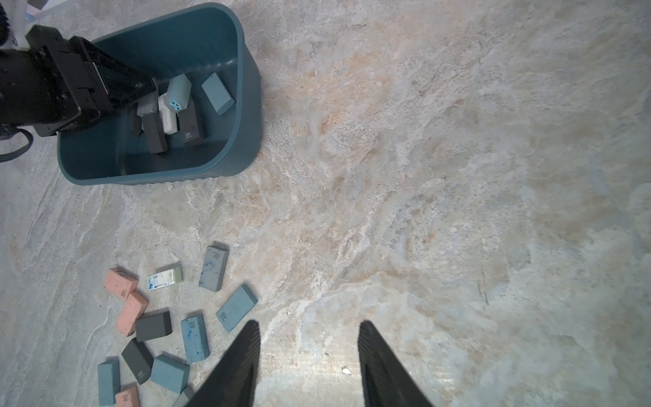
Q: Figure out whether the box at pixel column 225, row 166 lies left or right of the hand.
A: Horizontally, the box at pixel column 225, row 166 is offset from the gripper to the left.
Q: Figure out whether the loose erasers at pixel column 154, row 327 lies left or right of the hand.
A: Horizontally, the loose erasers at pixel column 154, row 327 is offset from the gripper to the left.
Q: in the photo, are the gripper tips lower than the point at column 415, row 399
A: No.
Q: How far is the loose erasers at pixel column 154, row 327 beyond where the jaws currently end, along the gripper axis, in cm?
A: To be level with the loose erasers at pixel column 154, row 327, the gripper must still advance 11.8cm.
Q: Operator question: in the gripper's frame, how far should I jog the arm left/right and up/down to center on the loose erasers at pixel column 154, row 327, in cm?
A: The alignment correction needed for the loose erasers at pixel column 154, row 327 in the gripper's own frame is 18.8cm to the left and 15.7cm down.
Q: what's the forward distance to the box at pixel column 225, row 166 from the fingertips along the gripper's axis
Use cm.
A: The approach depth from the fingertips to the box at pixel column 225, row 166 is about 15.3cm.
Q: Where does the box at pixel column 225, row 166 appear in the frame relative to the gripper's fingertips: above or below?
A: The box at pixel column 225, row 166 appears above the gripper's fingertips in the frame.
